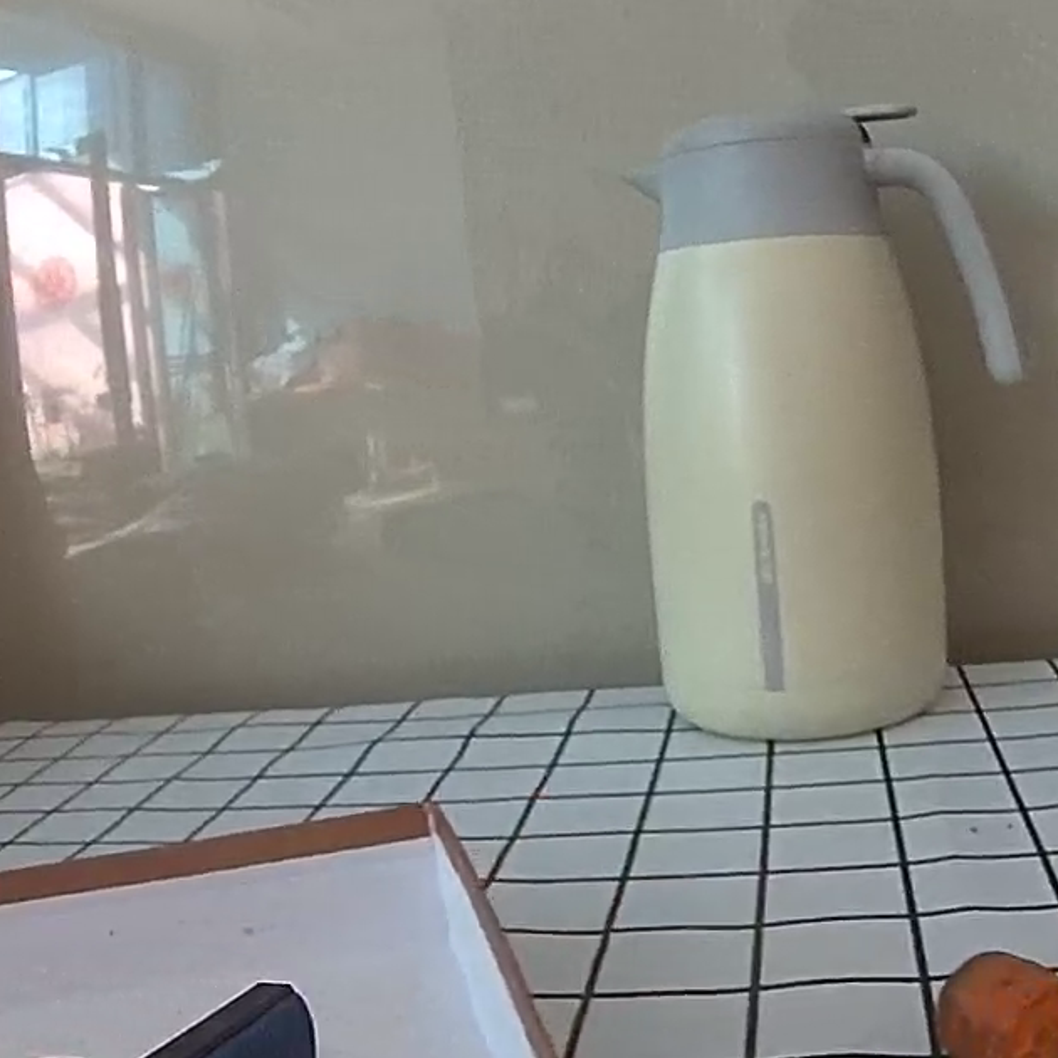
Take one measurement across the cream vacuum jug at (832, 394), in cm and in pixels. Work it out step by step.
True size ≈ 26.8 cm
Edge pixels: (823, 113), (845, 736)
Apparent size = √((845 − 823)² + (736 − 113)²) = 623 px
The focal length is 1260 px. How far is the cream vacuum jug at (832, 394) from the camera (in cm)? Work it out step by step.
Distance from the camera = focal length × true size / apparent size = 1260 × 26.8 / 623 = 54.2 cm
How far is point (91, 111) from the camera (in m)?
0.623
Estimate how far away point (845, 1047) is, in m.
0.310
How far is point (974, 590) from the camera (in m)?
0.657
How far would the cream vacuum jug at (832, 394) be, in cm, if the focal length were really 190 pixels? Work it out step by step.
Distance from the camera = focal length × true size / apparent size = 190 × 26.8 / 623 = 8.2 cm
